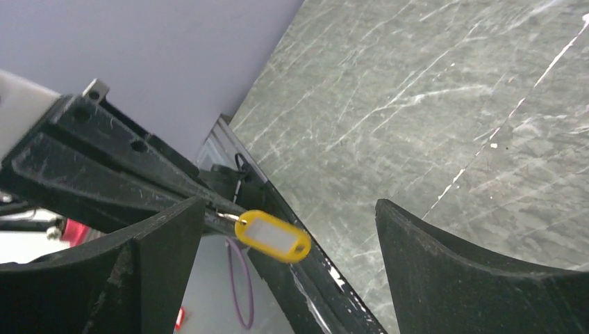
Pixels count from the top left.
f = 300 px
(1) Tell me which way, left or right, the TCP should go for the yellow key tag near <267, 233>. Reply in plain English.
Solution: left
